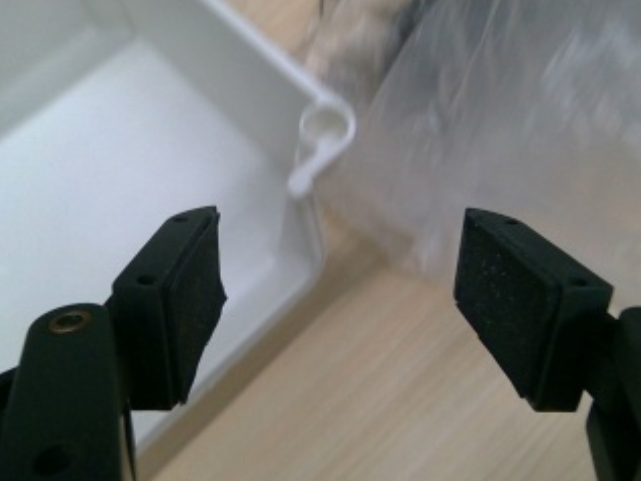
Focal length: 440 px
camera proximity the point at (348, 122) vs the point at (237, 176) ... The point at (348, 122).
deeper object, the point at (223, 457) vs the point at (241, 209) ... The point at (241, 209).
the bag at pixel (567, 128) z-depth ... 0.246 meters.
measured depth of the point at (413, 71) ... 0.248 meters.
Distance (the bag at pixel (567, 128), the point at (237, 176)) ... 0.184 meters.
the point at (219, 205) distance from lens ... 0.226 meters.
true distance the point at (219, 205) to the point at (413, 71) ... 0.131 meters.
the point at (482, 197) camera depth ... 0.233 meters.
